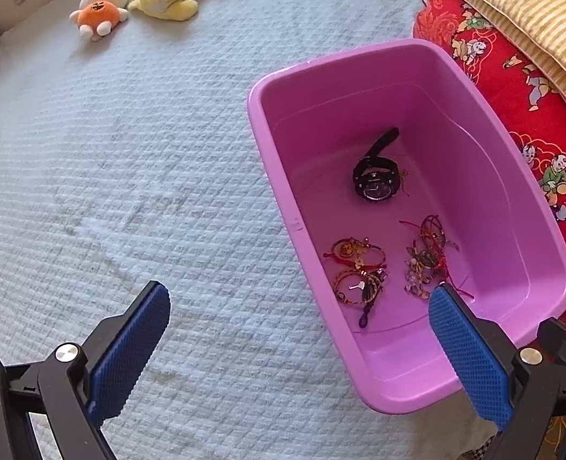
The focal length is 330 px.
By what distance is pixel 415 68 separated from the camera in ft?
1.175

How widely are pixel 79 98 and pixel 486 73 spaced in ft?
2.488

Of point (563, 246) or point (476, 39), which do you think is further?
point (476, 39)

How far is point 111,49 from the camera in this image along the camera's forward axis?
60.7cm

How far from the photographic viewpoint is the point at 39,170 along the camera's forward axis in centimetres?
54.0

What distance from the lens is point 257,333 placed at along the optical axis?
0.433 metres

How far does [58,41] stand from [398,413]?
1.069 m

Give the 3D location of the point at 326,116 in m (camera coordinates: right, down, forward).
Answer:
(0.056, -0.146, 0.408)

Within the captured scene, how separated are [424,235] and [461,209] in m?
0.067

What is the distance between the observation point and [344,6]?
582 mm

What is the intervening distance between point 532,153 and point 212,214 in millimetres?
444

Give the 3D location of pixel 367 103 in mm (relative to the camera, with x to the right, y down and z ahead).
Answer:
(113, -169, 412)

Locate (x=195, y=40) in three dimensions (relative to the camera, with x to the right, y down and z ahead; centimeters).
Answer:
(-18.8, -38.6, 58.7)

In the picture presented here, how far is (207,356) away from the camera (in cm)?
43.3

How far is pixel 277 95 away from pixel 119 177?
0.336 m

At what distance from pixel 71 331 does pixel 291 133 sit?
0.477 meters

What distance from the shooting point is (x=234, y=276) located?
1.509 ft

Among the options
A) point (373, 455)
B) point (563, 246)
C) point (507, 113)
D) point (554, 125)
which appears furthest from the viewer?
point (373, 455)

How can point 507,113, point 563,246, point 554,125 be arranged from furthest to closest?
point 507,113 → point 554,125 → point 563,246

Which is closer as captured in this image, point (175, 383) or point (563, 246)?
point (563, 246)

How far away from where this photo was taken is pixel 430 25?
412 millimetres

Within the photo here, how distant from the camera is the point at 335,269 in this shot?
17.63 inches

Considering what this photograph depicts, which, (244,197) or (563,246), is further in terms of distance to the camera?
(244,197)
